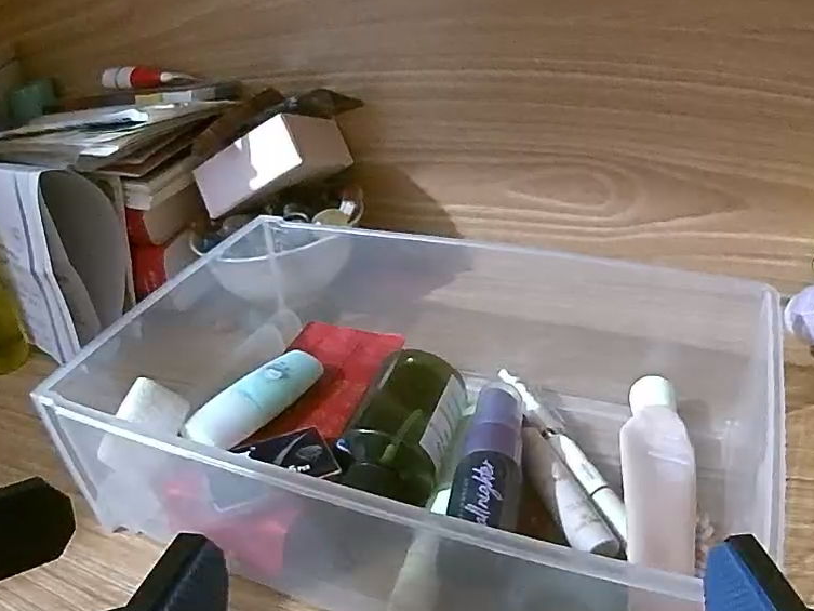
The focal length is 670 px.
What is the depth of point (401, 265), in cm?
31.8
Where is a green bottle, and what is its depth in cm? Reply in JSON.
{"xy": [398, 434], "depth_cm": 25.1}
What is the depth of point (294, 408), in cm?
28.0
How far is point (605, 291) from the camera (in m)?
0.288
